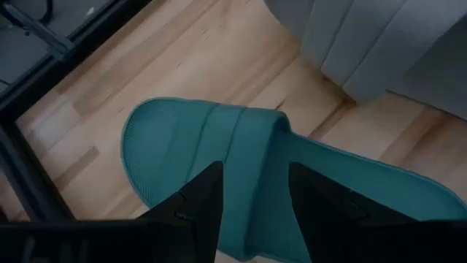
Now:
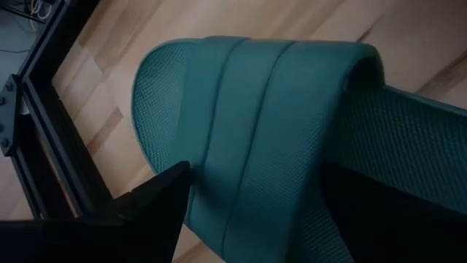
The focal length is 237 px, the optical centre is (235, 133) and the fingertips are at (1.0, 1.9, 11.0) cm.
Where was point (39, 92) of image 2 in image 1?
[6, 128]
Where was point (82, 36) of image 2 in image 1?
[60, 86]
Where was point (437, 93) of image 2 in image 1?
[318, 136]
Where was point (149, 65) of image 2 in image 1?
[141, 113]
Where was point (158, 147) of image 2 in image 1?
[143, 177]
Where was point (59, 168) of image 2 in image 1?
[23, 198]
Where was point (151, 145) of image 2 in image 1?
[137, 174]
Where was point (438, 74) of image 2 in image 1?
[317, 127]
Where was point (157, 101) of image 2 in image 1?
[145, 142]
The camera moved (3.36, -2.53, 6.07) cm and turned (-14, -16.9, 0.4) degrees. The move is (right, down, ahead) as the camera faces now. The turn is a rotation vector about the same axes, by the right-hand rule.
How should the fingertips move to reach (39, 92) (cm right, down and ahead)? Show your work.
Same point in image 1: (6, 128)
Lens distortion: small
Without the rotation = (6, 128) rotated by (14, 16.9, -0.4) degrees = (109, 76)
Disparity in x = 109 − 39 = 70 px
Pixels from centre = 109 − 235 = -126 px
Depth = (focal length × move right − pixels from centre × move ahead) ÷ disparity = (237 × 3.36 − (-126) × 6.07) ÷ 70 = (796.32 − (-764.82)) ÷ 70 = 1561.14 ÷ 70 = 22.3 cm
Right of the camera ≈ -18.6 cm
Down from the camera ≈ -3.9 cm
From the fingertips = (right, down, depth) − fingertips = (-18.6, -3.9, 22.3) − (1.0, 1.9, 11.0) = (-19.6, -5.8, 11.3) cm
Would the fingertips close on that exact spot? no
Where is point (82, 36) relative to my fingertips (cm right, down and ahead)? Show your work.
Same point in image 1: (60, 86)
Lens distortion: small
Without the rotation = (60, 86) rotated by (14, 16.9, -0.4) degrees = (142, 35)
Disparity in x = 142 − 82 = 60 px
Pixels from centre = 142 − 235 = -93 px
Depth = (focal length × move right − pixels from centre × move ahead) ÷ disparity = (237 × 3.36 − (-93) × 6.07) ÷ 60 = (796.32 − (-564.51)) ÷ 60 = 1360.83 ÷ 60 = 22.7 cm
Right of the camera ≈ -14.9 cm
Down from the camera ≈ -9.4 cm
From the fingertips = (right, down, depth) − fingertips = (-14.9, -9.4, 22.7) − (1.0, 1.9, 11.0) = (-15.9, -11.3, 11.7) cm
Would the fingertips close on that exact spot? no
